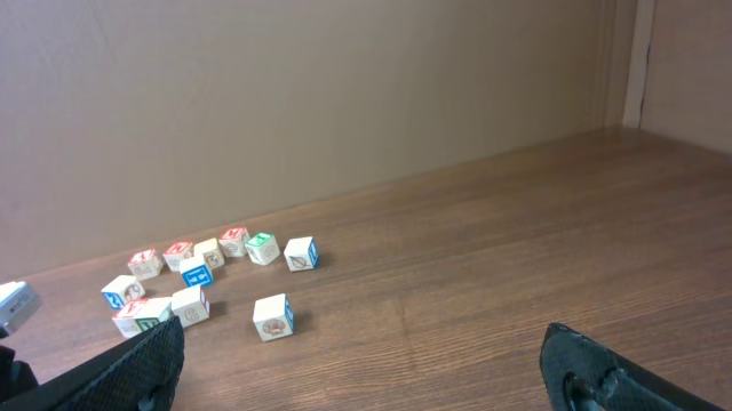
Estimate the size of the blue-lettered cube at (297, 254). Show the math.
Actual size ≈ 3.8 cm
Endpoints: (285, 256), (317, 251)
Apparent size = √((317 − 285)² + (256 − 251)²) = 32 px
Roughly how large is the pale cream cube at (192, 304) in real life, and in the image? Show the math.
Actual size ≈ 3.5 cm
Endpoints: (173, 312), (205, 300)
Apparent size = √((205 − 173)² + (312 − 300)²) = 34 px
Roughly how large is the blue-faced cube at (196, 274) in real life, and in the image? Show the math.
Actual size ≈ 3.8 cm
Endpoints: (189, 258), (201, 285)
Apparent size = √((201 − 189)² + (285 − 258)²) = 30 px
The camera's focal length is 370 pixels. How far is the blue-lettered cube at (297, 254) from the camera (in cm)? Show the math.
Depth = focal length × actual size / apparent size = 370 × 3.8 / 32 = 43.9 cm
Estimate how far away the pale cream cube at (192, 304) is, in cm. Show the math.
Depth = focal length × actual size / apparent size = 370 × 3.5 / 34 = 38.1 cm
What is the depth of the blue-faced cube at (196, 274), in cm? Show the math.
Depth = focal length × actual size / apparent size = 370 × 3.8 / 30 = 46.9 cm
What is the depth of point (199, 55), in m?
0.516
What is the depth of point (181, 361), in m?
0.095
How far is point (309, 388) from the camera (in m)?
0.301
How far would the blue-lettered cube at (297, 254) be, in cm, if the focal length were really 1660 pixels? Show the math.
Depth = focal length × actual size / apparent size = 1660 × 3.8 / 32 = 197.1 cm
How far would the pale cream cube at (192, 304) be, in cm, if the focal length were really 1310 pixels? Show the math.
Depth = focal length × actual size / apparent size = 1310 × 3.5 / 34 = 134.9 cm
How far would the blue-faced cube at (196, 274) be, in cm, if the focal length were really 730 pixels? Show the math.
Depth = focal length × actual size / apparent size = 730 × 3.8 / 30 = 92.5 cm
